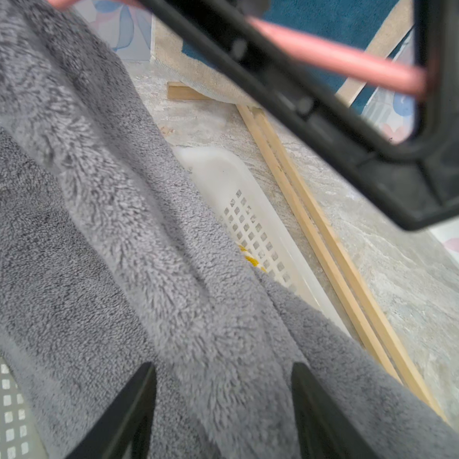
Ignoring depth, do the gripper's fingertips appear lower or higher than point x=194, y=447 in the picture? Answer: higher
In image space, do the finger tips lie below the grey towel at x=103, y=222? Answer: yes
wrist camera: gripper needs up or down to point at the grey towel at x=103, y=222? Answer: up
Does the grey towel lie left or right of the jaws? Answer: left
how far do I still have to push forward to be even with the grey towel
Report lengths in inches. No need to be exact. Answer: 1 in
